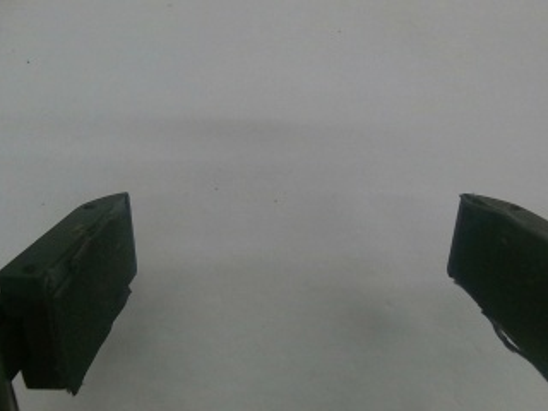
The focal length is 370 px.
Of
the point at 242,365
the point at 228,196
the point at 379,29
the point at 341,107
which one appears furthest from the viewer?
the point at 379,29

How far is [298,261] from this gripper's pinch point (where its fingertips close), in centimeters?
1.6

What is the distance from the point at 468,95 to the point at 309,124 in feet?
0.263

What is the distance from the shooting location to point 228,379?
103mm

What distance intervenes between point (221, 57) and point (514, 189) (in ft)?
0.442

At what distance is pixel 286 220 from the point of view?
0.131 m

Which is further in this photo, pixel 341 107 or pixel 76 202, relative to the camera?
pixel 341 107

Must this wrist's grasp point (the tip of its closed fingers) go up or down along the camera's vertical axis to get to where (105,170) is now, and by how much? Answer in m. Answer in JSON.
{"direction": "up", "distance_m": 0.020}

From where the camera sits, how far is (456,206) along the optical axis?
0.143 metres

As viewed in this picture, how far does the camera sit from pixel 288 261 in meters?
0.124

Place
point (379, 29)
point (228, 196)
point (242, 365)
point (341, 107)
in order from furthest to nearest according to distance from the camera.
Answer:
point (379, 29), point (341, 107), point (228, 196), point (242, 365)

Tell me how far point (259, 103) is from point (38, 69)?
9.6 cm

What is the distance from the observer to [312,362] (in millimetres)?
108

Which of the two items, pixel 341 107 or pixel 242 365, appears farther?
pixel 341 107

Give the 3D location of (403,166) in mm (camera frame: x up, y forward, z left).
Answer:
(15, 149, -51)

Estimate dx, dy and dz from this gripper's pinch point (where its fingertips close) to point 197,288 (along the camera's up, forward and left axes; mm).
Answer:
(-18, 1, 27)

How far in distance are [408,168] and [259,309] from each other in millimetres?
81

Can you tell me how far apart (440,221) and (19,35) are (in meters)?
0.196

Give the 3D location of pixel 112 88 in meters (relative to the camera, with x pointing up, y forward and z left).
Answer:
(0.049, 0.152, 0.068)

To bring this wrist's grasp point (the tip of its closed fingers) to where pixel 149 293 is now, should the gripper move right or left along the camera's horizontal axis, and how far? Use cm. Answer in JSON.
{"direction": "left", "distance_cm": 4.2}

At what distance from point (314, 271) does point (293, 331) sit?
0.81 inches

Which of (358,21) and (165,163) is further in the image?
(358,21)

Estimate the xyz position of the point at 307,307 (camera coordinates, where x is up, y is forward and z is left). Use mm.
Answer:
(-32, 117, -10)

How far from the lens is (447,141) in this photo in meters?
0.159

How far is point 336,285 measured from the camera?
0.398 ft

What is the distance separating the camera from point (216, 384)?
10.2cm

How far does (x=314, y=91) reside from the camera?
165mm
